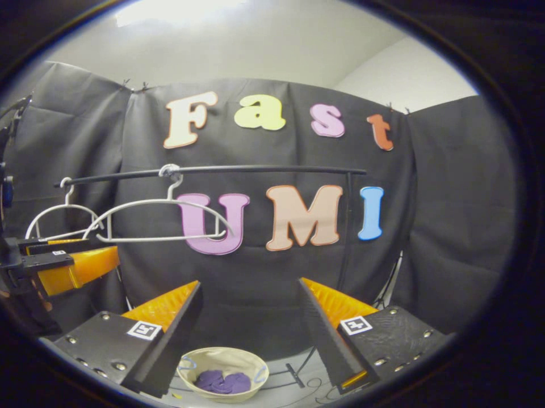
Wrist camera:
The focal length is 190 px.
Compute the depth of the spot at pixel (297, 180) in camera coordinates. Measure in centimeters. It's about 80.1 cm away.
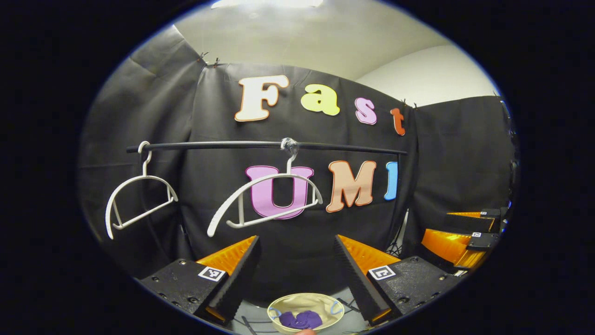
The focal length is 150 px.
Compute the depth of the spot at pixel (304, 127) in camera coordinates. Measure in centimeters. It's about 69.4 cm away.
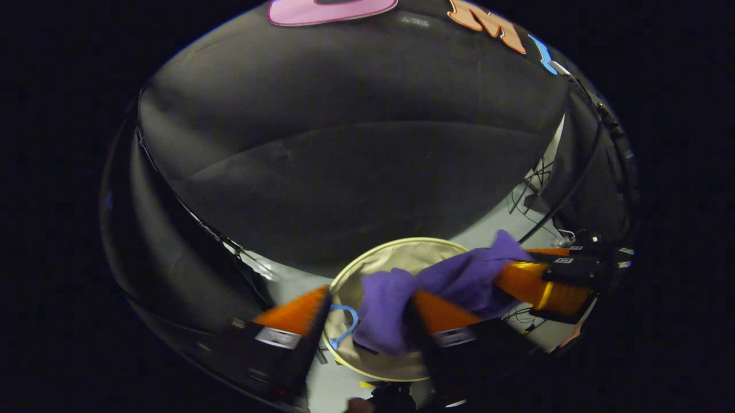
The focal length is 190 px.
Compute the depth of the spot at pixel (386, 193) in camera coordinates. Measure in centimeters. It's about 48.2 cm away.
